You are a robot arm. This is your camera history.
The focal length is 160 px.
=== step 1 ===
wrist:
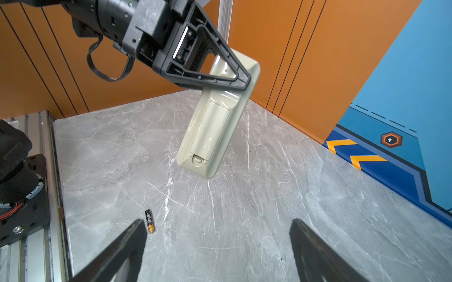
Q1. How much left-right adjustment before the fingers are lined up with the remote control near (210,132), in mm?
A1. Left by 9 mm

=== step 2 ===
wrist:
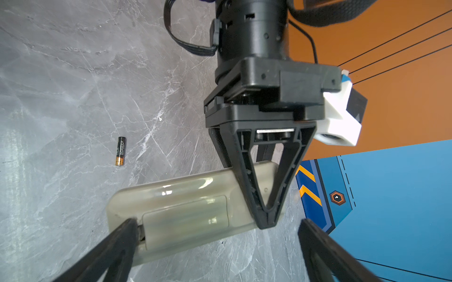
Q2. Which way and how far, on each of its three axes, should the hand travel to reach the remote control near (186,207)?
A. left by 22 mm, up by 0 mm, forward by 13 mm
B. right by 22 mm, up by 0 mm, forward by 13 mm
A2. A.

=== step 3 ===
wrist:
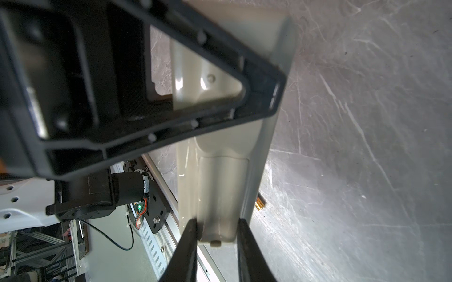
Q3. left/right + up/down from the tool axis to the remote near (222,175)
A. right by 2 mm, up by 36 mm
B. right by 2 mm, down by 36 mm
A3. A.

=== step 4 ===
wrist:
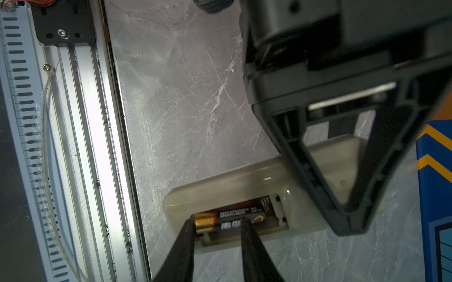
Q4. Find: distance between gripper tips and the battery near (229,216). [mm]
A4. 9 mm

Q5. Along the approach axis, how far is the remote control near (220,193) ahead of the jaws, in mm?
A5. 12 mm

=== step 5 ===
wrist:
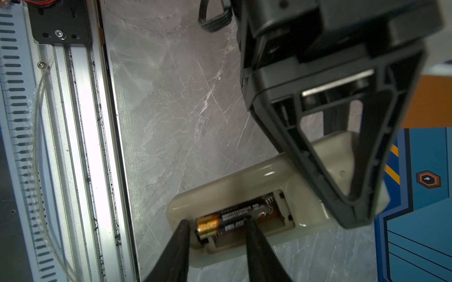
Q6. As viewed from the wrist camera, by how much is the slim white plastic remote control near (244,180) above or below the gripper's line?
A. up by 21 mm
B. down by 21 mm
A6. A.

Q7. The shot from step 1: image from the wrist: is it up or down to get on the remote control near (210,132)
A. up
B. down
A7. A.

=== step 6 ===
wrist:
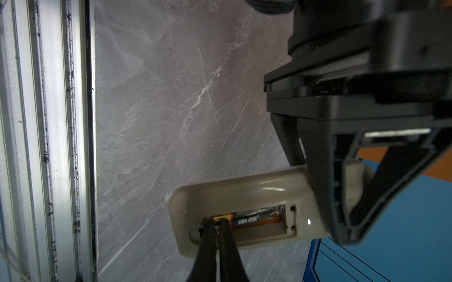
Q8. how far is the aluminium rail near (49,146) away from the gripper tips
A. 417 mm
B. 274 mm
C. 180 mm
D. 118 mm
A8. B.

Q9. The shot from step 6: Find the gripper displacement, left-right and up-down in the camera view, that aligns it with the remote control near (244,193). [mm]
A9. Right by 16 mm, up by 15 mm

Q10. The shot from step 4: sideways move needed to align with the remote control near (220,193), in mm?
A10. Right by 1 mm

